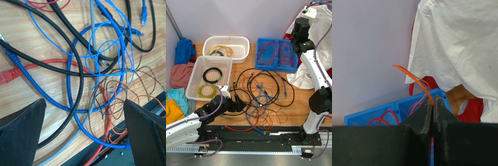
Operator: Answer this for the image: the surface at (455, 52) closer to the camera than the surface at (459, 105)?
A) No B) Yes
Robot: B) Yes
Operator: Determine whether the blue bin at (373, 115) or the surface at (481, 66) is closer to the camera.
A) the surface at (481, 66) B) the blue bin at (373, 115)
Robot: A) the surface at (481, 66)
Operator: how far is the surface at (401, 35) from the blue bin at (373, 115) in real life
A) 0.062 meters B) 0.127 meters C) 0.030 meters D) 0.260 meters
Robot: D) 0.260 meters
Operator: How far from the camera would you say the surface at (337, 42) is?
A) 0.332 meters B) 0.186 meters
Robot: A) 0.332 meters
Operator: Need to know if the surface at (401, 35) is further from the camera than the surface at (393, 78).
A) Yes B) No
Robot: B) No
